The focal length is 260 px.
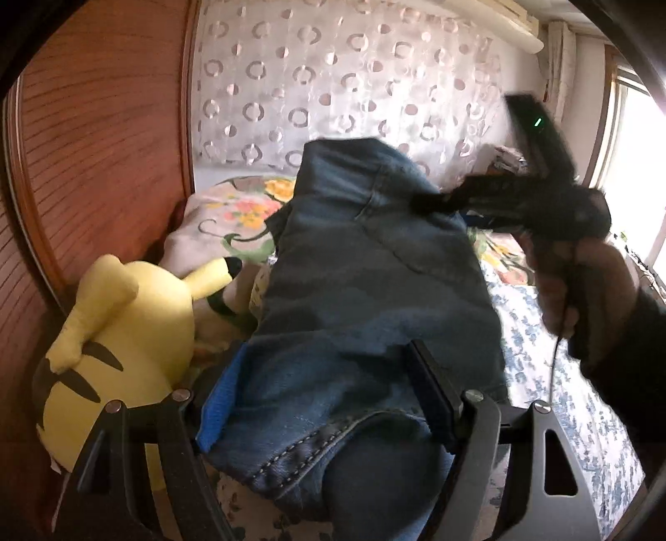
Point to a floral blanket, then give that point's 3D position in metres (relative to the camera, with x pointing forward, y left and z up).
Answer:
[246,212], at (0.733, 0.241, 0.206)

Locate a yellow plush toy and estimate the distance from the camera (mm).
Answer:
(120,346), 227 mm

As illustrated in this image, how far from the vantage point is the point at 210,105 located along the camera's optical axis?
1269 mm

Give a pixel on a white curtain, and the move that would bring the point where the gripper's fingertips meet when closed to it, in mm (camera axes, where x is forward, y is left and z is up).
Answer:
(345,83), offset (1112, -120, 1248)

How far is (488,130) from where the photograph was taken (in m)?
1.366

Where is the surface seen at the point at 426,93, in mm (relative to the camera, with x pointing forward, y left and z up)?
(1254, -647, 1212)

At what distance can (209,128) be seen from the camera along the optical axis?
4.527ft

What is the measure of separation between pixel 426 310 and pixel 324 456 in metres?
0.081

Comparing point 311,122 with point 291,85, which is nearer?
point 291,85

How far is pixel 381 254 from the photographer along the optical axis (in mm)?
140

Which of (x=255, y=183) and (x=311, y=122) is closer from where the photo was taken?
(x=255, y=183)

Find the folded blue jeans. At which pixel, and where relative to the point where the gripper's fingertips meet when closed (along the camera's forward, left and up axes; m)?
(366,300), offset (-0.008, -0.019, 0.025)

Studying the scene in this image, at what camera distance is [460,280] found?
129mm

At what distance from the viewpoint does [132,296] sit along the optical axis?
25.5cm

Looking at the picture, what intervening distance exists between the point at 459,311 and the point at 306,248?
9.0 cm

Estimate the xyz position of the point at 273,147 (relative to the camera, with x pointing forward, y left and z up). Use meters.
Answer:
(1.510, 0.347, 0.875)

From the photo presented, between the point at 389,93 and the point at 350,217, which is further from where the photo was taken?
the point at 389,93

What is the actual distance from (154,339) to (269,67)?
1628mm

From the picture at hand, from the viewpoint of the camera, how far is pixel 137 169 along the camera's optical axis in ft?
1.600

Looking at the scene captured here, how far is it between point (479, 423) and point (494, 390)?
64 millimetres

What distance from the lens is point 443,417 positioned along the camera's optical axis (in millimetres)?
67
